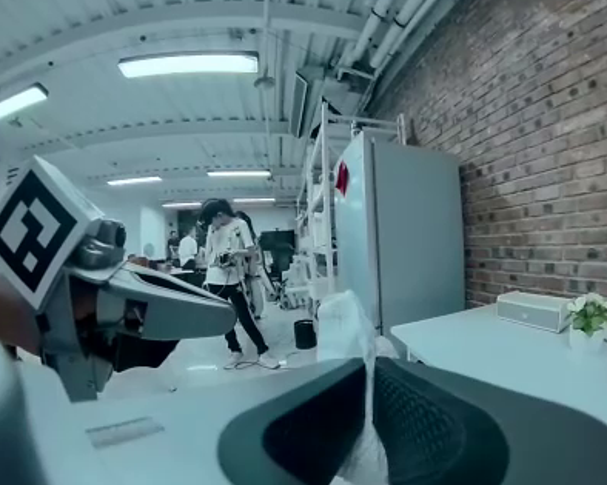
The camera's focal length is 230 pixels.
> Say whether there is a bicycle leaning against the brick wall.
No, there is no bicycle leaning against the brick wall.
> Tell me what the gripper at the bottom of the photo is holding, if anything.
It is holding a pale, crumpled piece of soft material between its dark fingers.
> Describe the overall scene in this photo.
This is an indoor workspace with a brick wall on the right, exposed pipes and bright ceiling lights. A person in a light top and dark trousers stands in the middle distance, near shelving and a tall cabinet-like unit. Robotic gripper parts fill the foreground, and a white table with a potted plant is on the right.
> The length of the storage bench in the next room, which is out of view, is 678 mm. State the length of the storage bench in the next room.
The storage bench in the next room is 678 mm long.
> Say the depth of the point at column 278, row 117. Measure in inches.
127.6 inches
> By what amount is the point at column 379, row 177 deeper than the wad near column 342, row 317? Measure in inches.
30.8 inches
